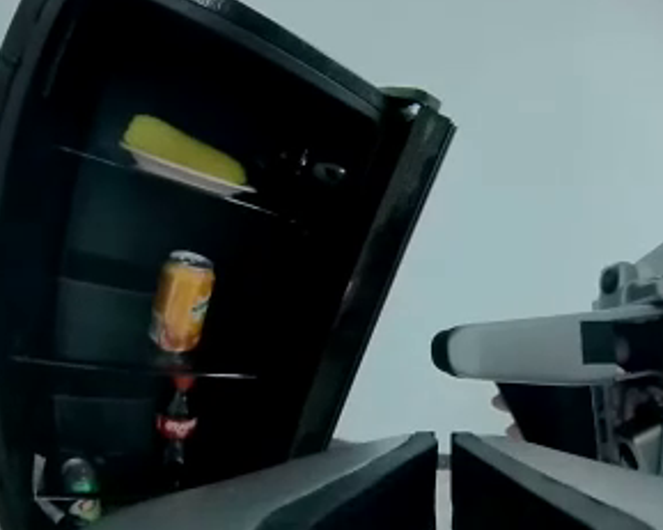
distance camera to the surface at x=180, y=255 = 17.7 inches
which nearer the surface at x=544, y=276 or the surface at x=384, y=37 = the surface at x=384, y=37
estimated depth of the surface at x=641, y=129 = 35.1 inches
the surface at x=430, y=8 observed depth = 32.8 inches
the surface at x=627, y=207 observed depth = 38.0 inches
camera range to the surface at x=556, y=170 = 37.1 inches
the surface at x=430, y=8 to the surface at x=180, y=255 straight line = 36.7 inches
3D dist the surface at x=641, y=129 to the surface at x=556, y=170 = 17.6 inches
